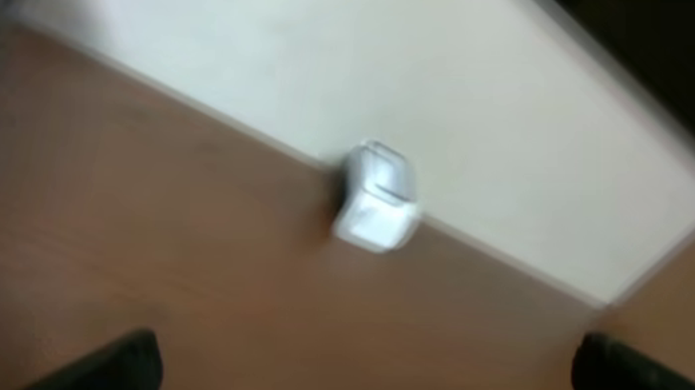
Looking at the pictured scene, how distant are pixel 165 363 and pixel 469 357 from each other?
339 mm

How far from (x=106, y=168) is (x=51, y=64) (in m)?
0.168

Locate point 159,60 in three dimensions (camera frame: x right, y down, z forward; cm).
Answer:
(-22.9, -16.4, 54.0)

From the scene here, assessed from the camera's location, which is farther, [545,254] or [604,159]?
[545,254]

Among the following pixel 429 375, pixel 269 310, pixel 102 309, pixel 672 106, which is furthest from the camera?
pixel 672 106

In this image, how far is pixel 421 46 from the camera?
585mm

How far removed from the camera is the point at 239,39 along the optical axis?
21.32 inches

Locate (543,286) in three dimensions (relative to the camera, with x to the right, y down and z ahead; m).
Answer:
(0.391, 0.183, 0.845)

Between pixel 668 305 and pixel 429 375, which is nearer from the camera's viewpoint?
pixel 429 375

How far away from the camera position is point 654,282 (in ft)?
3.115

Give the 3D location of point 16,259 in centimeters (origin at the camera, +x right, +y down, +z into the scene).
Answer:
(-20.5, 4.0, 27.5)

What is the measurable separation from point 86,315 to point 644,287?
3.609ft

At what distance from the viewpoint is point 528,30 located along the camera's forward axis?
600 millimetres

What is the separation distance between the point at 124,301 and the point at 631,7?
0.736m

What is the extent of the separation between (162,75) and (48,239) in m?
0.310

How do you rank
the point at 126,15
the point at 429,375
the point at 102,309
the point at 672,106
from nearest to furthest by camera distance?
the point at 102,309
the point at 429,375
the point at 126,15
the point at 672,106

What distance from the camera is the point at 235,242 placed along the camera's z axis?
410mm

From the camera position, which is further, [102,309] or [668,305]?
[668,305]

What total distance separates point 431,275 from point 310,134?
262 millimetres

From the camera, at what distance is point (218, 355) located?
303mm

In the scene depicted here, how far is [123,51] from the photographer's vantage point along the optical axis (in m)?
0.528

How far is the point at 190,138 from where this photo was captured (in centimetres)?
50.9

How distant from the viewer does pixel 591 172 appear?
0.769 metres
